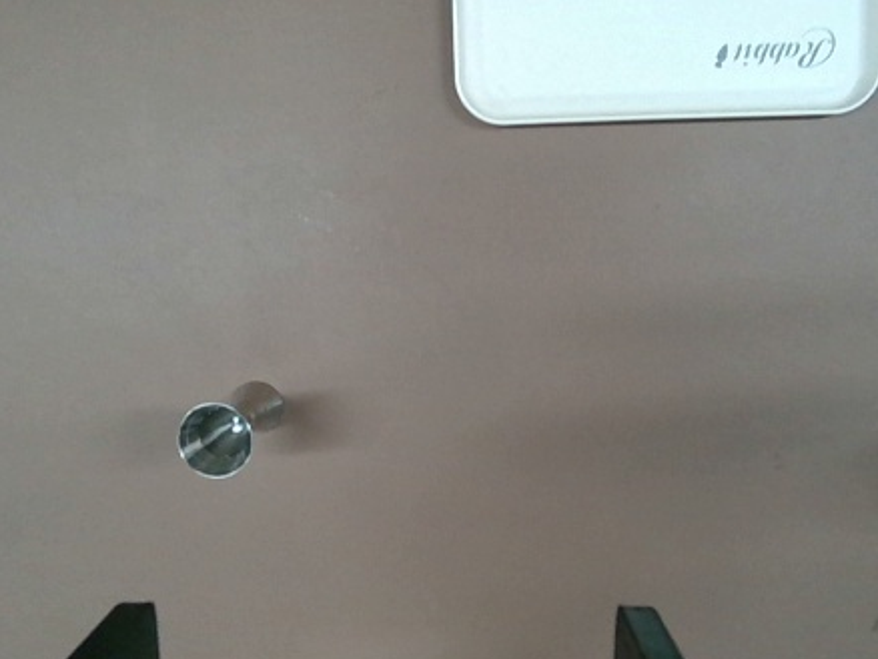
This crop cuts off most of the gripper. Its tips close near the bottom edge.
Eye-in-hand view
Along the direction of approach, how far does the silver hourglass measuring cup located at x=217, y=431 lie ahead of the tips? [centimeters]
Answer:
Around 32.4 cm forward.
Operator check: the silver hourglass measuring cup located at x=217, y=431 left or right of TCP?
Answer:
It's left for the silver hourglass measuring cup located at x=217, y=431.
